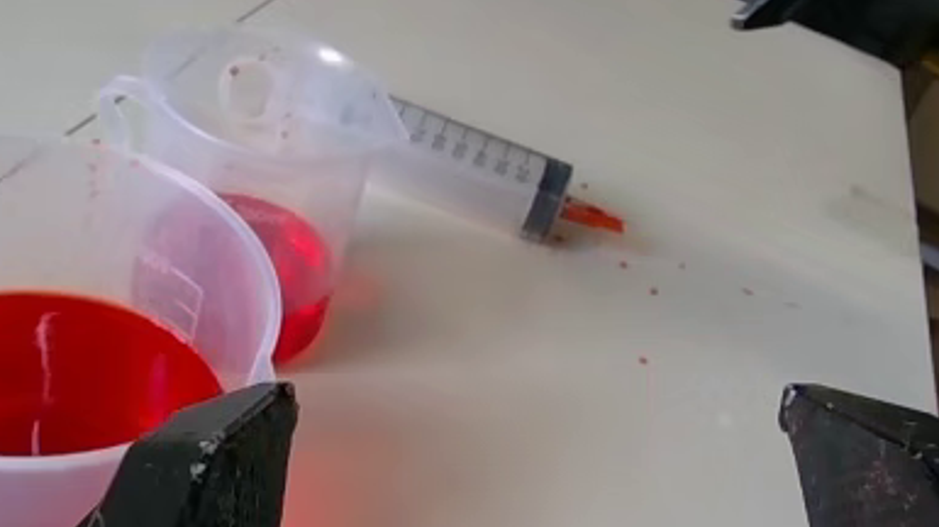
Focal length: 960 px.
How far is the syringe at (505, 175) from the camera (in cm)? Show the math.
Actual size ≈ 3.6 cm
Edges: (488, 220), (517, 145)
Size in the image = √((517 − 488)² + (220 − 145)²) = 80 px
Depth = focal length × actual size ÷ size in the image = 960 × 3.6 ÷ 80 = 43.2 cm
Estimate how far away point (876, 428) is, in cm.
8.3
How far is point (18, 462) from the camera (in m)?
0.157
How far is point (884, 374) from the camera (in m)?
0.436
